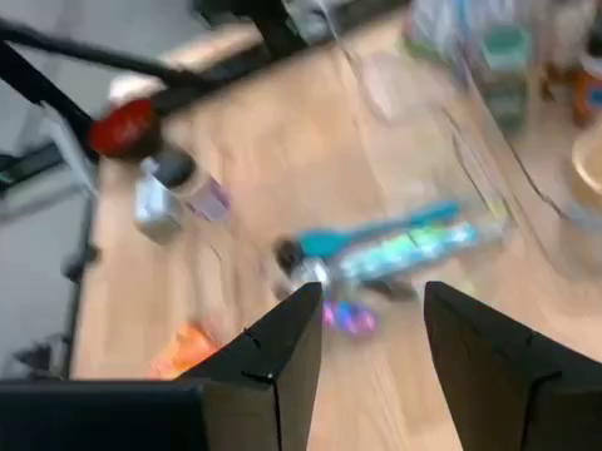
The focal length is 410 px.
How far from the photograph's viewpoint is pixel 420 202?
17.06 inches

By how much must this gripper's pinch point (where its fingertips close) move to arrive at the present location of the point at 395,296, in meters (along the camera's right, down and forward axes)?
(0.073, 0.049, 0.277)

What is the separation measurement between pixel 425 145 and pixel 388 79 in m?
0.137

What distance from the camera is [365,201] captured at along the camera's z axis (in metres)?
0.463

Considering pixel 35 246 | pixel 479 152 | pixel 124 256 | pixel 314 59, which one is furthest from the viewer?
pixel 35 246

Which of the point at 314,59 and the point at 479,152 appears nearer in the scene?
the point at 479,152

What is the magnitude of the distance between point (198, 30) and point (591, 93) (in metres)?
2.556

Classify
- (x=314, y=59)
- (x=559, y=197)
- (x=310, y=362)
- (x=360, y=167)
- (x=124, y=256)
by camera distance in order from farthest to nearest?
(x=314, y=59)
(x=124, y=256)
(x=360, y=167)
(x=559, y=197)
(x=310, y=362)

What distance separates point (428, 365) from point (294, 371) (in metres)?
0.315

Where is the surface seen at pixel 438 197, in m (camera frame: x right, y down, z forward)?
(0.148, -0.030, 0.427)

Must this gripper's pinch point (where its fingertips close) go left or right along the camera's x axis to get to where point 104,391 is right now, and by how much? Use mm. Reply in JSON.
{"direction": "left", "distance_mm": 36}

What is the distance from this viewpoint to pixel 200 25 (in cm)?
253.4

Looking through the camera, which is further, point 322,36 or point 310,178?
point 322,36

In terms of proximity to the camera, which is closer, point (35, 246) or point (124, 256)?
point (124, 256)

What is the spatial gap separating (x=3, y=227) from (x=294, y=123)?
8.158 feet

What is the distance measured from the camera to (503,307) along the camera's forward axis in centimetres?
34.5

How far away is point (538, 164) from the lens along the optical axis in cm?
39.9

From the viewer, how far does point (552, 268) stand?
34.4 cm

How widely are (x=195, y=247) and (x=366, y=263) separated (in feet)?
0.786

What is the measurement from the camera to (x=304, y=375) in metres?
0.077

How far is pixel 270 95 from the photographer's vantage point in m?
0.635

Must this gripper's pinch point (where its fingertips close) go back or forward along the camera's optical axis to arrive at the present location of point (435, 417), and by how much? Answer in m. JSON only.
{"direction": "forward", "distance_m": 0.216}

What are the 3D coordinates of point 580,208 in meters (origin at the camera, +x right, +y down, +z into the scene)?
(0.207, -0.013, 0.284)

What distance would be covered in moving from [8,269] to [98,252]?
1994 millimetres

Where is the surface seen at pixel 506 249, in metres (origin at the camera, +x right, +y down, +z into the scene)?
(0.195, 0.023, 0.370)

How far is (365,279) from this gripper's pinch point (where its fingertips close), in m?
0.295

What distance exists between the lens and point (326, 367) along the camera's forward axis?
0.383m
